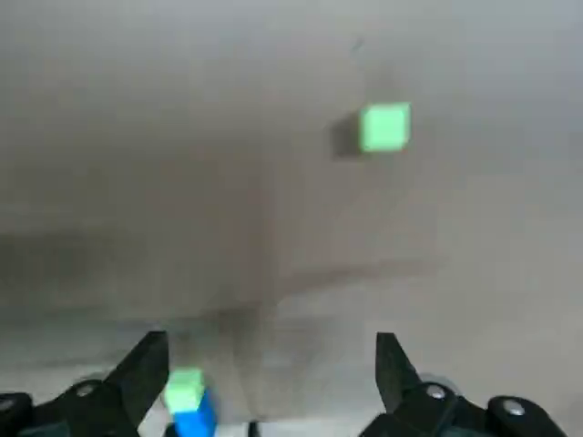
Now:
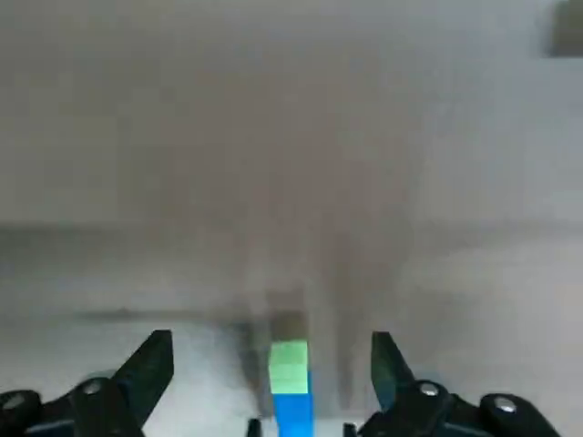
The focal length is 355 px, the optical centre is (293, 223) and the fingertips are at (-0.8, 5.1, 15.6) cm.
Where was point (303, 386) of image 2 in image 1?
[193, 405]
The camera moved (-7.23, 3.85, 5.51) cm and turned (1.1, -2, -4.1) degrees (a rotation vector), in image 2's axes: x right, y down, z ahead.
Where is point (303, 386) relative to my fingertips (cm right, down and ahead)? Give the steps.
In image 1: (193, 405)
Lens distortion: small
With the camera's turn undone = (193, 405) rotated by (-1.1, 2, 4.1) degrees = (192, 405)
Shift in x = 192 − 303 = -111 px
Pixels from centre = 192 − 293 = -101 px
Depth = (focal length × move right − pixels from centre × move ahead) / shift = (355 × (-7.23) − (-101) × 5.51) / (-111) = (-2566.65 − (-556.51)) / (-111) = -2010.14 / (-111) = 18.1 cm
Right of the camera = (x − centre x) × depth / focal length = (303 − 293) × 18.1 / 355 = 0.5 cm
Down from the camera = (y − centre y) × depth / focal length = (386 − 223) × 18.1 / 355 = 8.3 cm
From the fingertips = (right, down, depth) − fingertips = (0.5, 8.3, 18.1) − (-0.8, 5.1, 15.6) = (1.3, 3.2, 2.5) cm
Between the fingers? no
